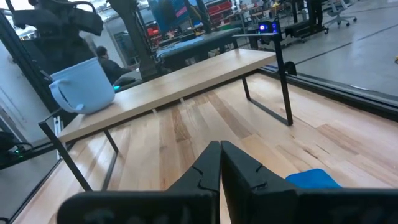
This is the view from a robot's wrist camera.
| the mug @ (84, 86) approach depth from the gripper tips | 24.2 centimeters |
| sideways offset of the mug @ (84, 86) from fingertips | 20.9 centimeters to the left |
